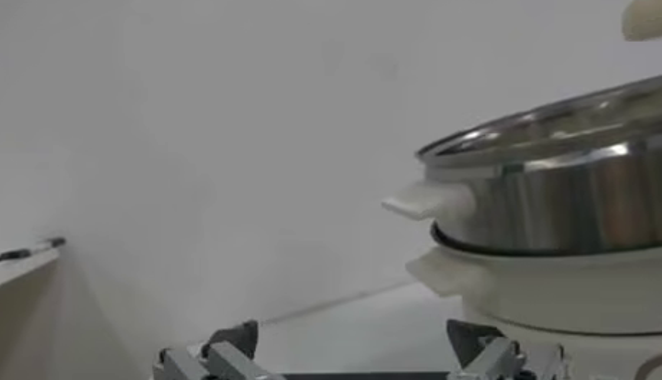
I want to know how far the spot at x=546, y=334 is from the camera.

31.0 centimeters

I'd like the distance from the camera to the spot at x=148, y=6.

66.1 centimeters

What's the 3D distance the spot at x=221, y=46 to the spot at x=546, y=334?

55.5 centimeters

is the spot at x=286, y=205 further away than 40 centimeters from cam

yes

